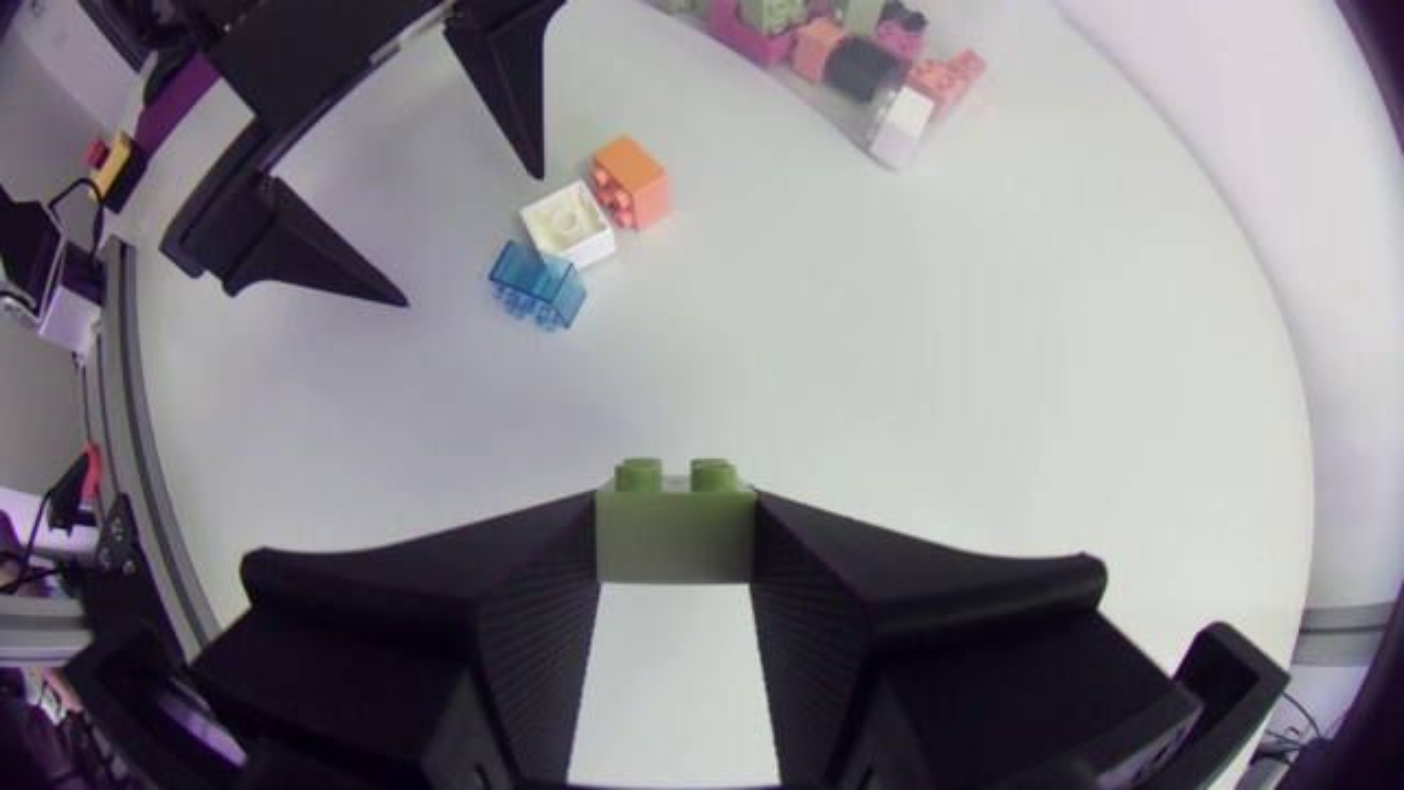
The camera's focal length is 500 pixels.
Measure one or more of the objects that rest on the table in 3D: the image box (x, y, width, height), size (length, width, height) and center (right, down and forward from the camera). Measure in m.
1. blue translucent toy brick: [489, 241, 97, 90]; [0.037, 0.024, 0.031]; [-0.067, -0.042, 0.198] m

